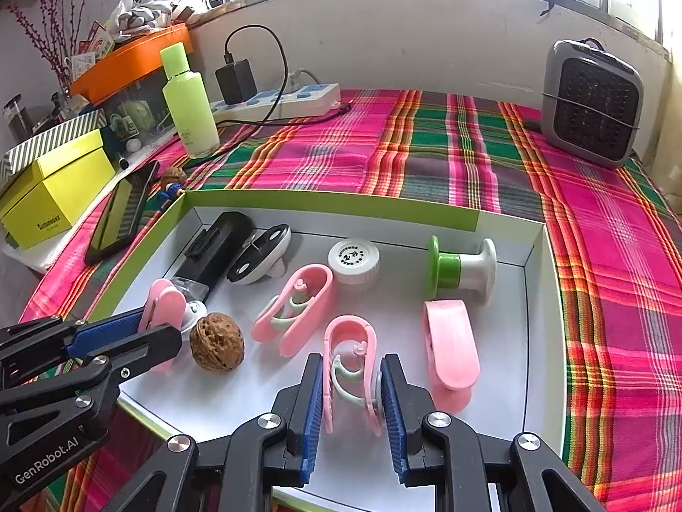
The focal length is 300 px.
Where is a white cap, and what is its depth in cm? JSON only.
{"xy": [352, 259], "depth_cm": 14.9}
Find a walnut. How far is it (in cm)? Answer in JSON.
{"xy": [215, 336], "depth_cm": 12.7}
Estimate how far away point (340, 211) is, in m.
0.17
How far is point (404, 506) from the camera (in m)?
0.10
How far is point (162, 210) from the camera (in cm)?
24.8
